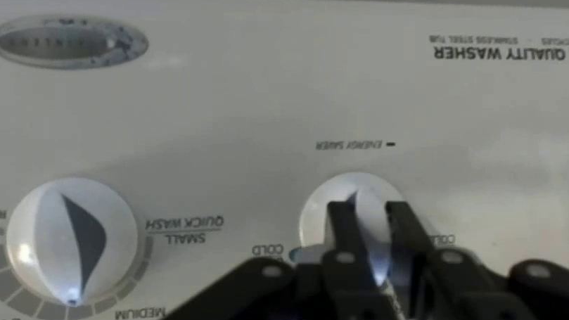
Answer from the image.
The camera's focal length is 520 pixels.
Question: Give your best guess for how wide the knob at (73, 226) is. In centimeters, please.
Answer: 3.9

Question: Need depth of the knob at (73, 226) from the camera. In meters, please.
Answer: 0.147

